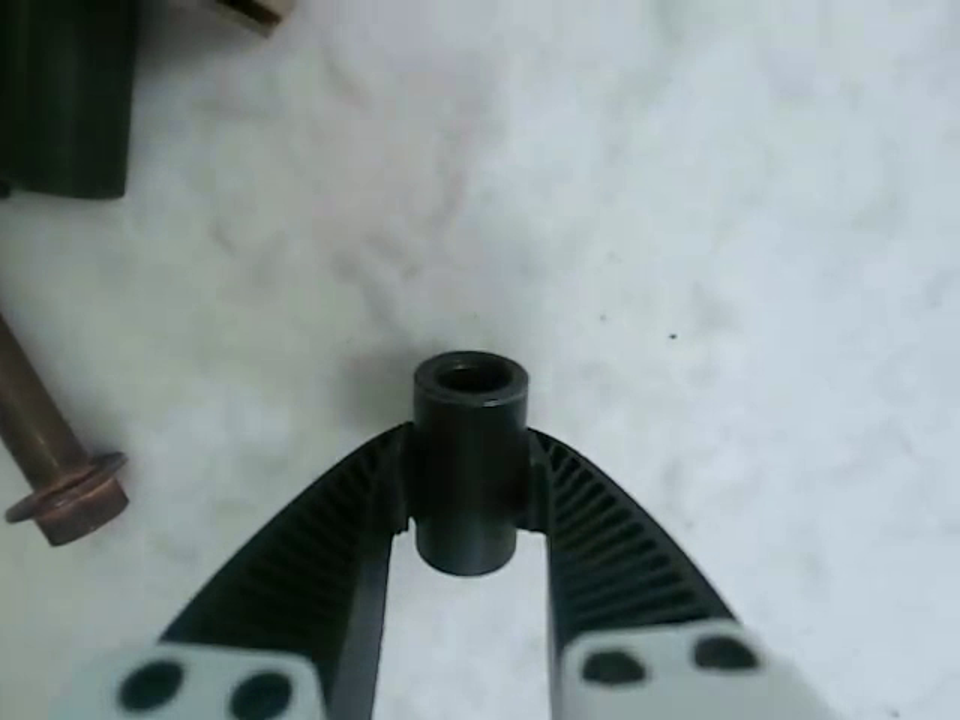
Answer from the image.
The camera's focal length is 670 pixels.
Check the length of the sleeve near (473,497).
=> 4.0 cm.
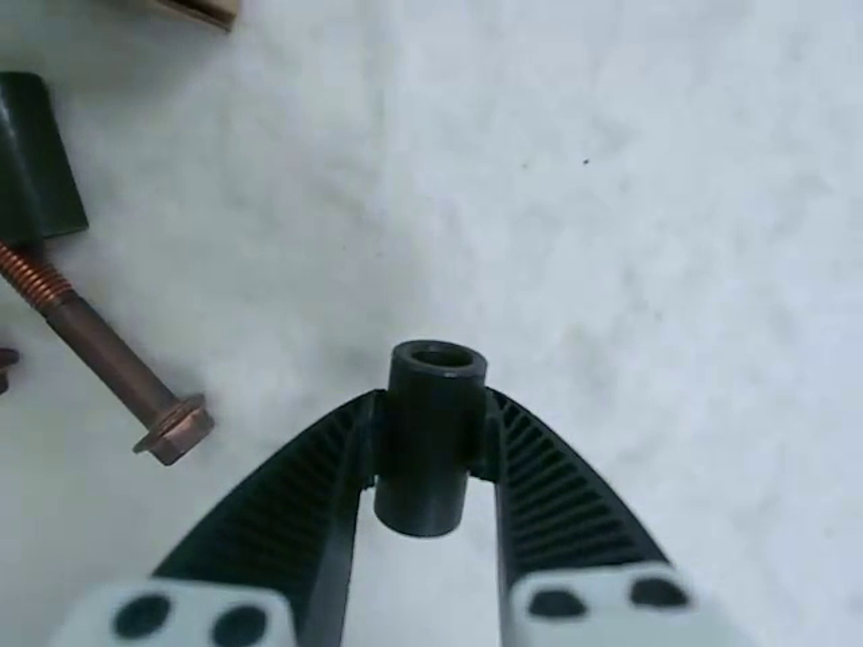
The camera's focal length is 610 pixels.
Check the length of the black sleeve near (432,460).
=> 3.9 cm.
